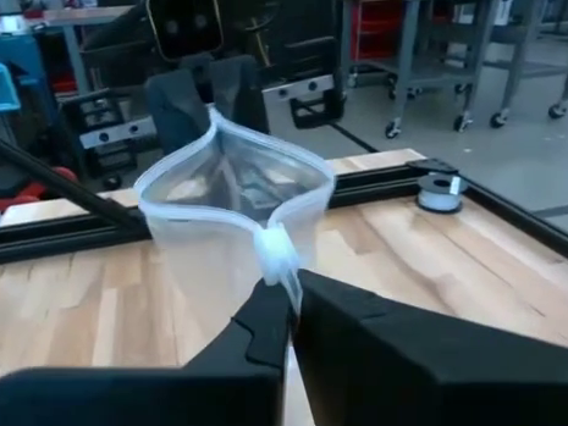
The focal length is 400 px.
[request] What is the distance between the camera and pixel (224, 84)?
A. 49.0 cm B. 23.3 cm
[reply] B.
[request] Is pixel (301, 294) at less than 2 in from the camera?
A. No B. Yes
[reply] A.
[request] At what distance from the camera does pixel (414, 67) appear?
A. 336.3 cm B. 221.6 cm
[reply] A.
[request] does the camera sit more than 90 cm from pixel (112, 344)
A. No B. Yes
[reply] A.
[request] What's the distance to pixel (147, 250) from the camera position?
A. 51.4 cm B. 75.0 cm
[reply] A.
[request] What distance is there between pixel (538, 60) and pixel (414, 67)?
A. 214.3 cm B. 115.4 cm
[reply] B.
